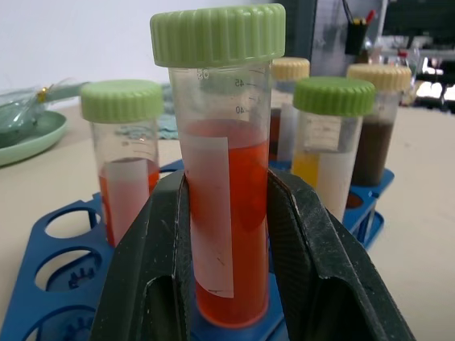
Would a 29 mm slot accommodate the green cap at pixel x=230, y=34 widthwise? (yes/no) Yes.
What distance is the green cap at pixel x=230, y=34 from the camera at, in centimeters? Maybe 7.0 cm.
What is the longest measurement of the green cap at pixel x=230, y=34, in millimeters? I'd guess 33 mm.
